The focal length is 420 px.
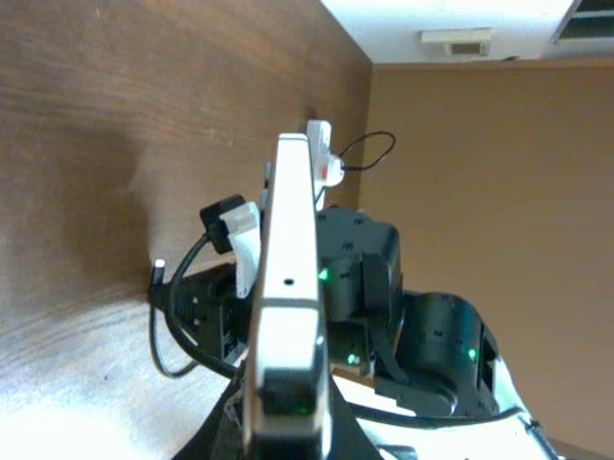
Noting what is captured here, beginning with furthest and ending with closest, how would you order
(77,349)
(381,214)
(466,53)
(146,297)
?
(381,214)
(466,53)
(146,297)
(77,349)

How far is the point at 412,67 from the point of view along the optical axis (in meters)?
1.032

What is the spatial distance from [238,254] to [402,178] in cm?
78.6

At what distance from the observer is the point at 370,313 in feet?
0.948

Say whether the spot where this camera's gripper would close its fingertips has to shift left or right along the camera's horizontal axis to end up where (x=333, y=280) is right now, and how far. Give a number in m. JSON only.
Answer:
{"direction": "right", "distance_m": 0.021}

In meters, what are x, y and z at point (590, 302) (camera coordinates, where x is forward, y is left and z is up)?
(0.908, -0.608, -0.155)

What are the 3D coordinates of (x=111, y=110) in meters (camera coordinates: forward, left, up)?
(0.319, 0.153, 0.094)

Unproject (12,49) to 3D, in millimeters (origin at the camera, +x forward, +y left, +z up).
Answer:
(244, 180, 110)

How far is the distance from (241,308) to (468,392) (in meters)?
0.177

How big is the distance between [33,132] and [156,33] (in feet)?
0.480

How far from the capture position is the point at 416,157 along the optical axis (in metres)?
1.036

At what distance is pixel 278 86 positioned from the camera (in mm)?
579

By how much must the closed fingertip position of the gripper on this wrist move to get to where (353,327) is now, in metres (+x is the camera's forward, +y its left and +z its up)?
(0.209, -0.038, -0.037)

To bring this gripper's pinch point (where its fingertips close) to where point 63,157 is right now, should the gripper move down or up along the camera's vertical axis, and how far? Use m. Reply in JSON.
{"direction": "up", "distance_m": 0.085}

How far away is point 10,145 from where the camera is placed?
0.823 ft

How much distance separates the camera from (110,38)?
0.309m

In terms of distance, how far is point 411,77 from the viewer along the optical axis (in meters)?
1.034

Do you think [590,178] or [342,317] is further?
[590,178]

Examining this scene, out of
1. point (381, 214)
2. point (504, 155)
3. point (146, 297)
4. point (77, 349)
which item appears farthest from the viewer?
point (381, 214)

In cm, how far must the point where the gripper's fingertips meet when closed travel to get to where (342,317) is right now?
20.1

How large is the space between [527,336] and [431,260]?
10.62 inches

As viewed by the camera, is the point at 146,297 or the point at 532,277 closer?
the point at 146,297

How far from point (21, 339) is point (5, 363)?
17 millimetres

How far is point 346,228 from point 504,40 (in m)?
0.730

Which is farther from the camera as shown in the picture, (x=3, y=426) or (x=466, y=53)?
(x=466, y=53)

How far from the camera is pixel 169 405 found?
440 mm

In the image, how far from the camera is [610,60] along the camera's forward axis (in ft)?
2.880
